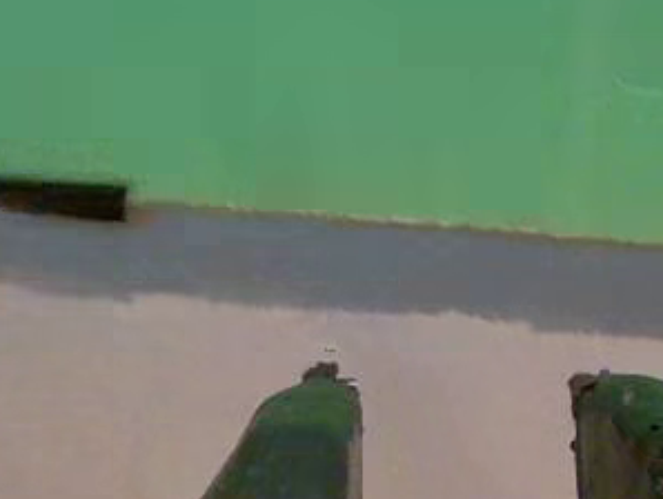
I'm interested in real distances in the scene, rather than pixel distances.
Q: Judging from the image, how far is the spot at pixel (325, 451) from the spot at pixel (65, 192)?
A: Looks like 27.1 centimeters.
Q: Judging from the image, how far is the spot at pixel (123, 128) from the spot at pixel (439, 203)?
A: Looks like 10.8 centimeters.
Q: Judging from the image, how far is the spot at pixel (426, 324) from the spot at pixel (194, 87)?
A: Looks like 11.6 centimeters.
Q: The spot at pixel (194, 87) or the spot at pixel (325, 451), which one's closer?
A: Should be the spot at pixel (325, 451).
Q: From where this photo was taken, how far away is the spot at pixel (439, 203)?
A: Estimated at 28.9 centimeters.
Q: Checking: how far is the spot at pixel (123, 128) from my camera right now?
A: That's 30.5 centimeters.
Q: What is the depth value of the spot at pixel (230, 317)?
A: It's roughly 34.9 centimeters from the lens.
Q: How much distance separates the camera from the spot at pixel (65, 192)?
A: I'd say 32.7 centimeters.
